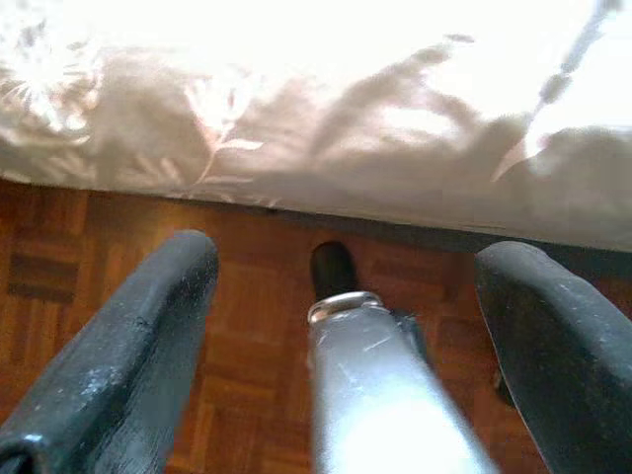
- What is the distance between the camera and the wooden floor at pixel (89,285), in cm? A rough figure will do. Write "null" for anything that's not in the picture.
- 72 cm.
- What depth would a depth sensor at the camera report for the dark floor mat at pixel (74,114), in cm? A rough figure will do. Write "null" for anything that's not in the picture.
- null
